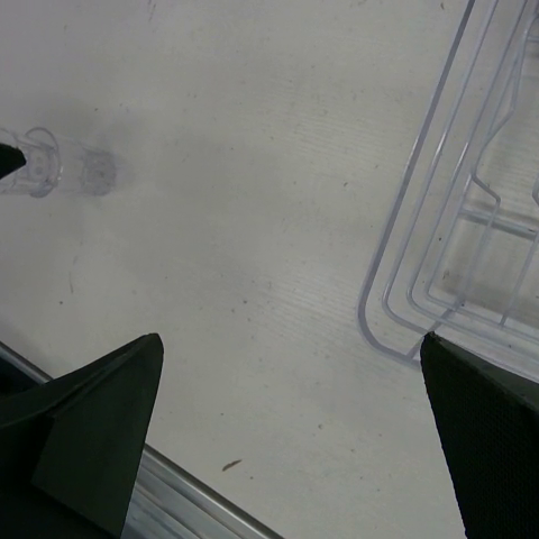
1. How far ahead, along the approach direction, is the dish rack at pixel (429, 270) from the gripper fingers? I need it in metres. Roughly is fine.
0.12 meters.
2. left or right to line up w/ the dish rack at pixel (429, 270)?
Right.
